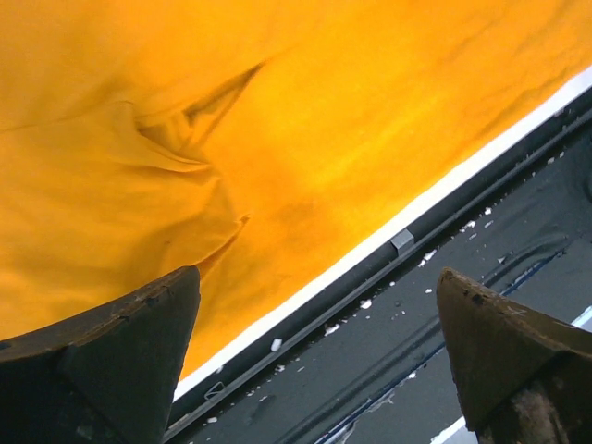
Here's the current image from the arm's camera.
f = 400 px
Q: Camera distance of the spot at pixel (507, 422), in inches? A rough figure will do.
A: roughly 3 inches
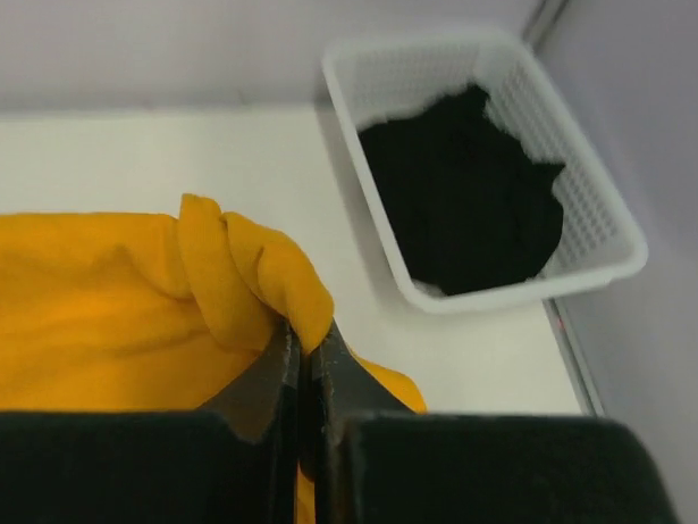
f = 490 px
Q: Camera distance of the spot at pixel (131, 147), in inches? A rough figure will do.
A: roughly 23 inches
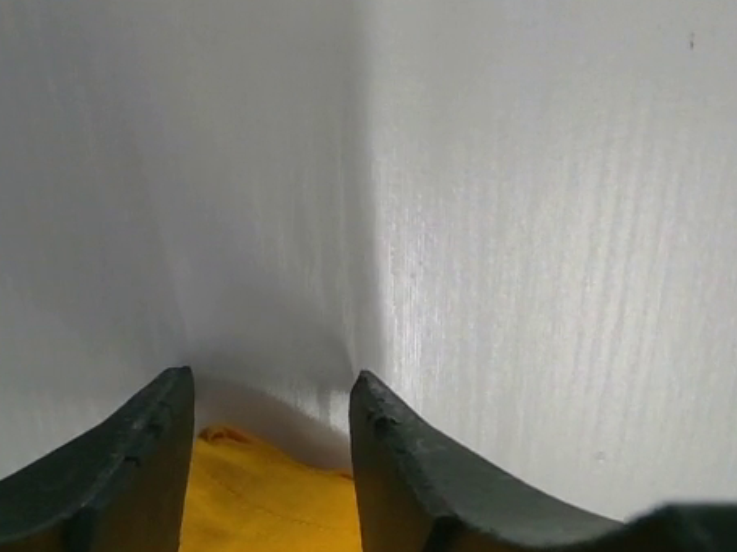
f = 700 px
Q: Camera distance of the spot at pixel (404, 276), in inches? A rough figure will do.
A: roughly 6 inches
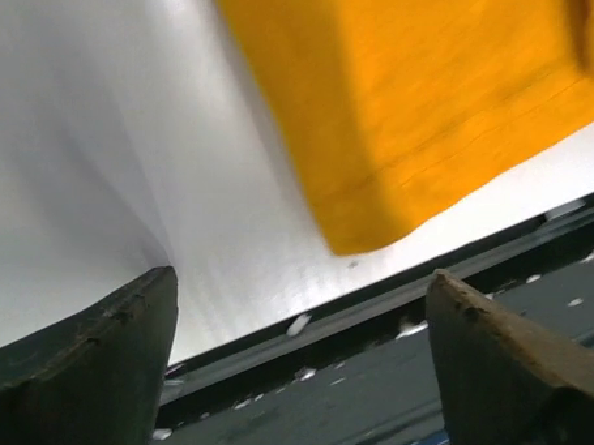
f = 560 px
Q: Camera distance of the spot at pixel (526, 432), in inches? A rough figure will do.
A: roughly 3 inches
